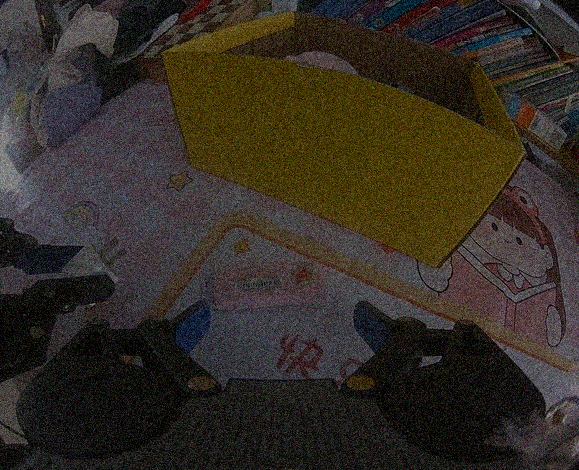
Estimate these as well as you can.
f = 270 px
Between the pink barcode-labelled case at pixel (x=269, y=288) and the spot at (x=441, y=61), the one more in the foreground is the pink barcode-labelled case at pixel (x=269, y=288).
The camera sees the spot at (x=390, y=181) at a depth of 15.0cm.
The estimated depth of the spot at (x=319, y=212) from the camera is 20.6cm.
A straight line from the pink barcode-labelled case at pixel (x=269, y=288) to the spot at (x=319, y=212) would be 7.7cm long.
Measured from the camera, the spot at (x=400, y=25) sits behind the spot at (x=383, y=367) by 26.4cm.
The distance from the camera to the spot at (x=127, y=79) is 37.7cm.
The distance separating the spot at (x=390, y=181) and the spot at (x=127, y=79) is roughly 49.4cm.
